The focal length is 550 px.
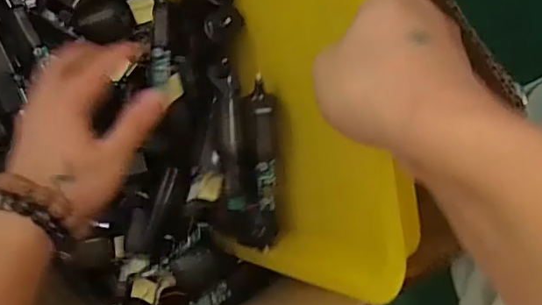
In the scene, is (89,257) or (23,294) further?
(89,257)

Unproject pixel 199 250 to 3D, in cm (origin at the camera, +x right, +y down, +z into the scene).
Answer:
(-6.7, 9.1, 50.7)

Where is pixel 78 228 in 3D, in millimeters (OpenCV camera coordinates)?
(-120, 47, 337)

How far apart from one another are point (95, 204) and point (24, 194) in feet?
0.148

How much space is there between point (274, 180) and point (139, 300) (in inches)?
8.29

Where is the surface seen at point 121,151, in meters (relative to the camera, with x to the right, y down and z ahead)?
(-0.100, -0.001, 0.363)

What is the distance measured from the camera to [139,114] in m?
0.379

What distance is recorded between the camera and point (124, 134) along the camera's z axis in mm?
367

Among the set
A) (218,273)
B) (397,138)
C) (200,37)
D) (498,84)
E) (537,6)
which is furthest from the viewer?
(537,6)

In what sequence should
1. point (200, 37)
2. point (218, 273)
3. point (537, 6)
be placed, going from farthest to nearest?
point (537, 6) > point (218, 273) > point (200, 37)

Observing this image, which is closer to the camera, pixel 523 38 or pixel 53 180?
pixel 53 180

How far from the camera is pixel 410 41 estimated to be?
227mm

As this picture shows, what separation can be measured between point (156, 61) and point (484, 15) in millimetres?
485

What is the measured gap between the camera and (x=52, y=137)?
13.88 inches

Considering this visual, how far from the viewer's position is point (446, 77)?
213 mm

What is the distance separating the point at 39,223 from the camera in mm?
318

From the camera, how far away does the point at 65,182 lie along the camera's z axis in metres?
0.338

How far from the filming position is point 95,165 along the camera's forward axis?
13.75 inches

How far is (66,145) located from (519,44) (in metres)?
0.582

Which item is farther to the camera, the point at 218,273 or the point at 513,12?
the point at 513,12

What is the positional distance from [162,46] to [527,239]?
0.343 m

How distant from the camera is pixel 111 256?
1.819ft

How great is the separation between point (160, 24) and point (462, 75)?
0.300 metres
